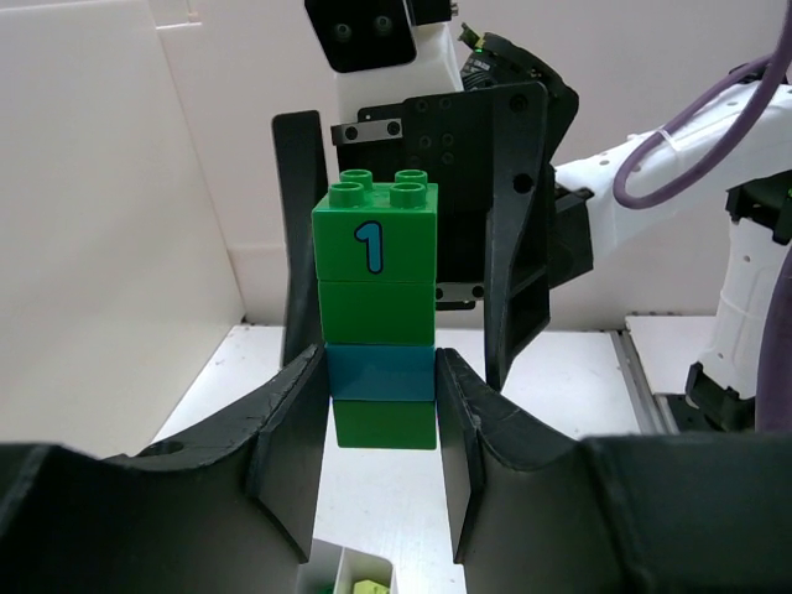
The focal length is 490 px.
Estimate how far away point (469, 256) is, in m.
0.232
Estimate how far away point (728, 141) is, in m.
0.310
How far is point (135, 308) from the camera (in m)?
0.677
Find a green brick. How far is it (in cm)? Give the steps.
Position in the image: (361, 312)
Opposite edges: (321, 312), (434, 314)
Apparent size = √((434 - 321)² + (314 - 312)²) = 113 px
True size ≈ 3.1 cm
Depth = focal length · true size / apparent size = 490 · 3.1 / 113 = 13.4 cm
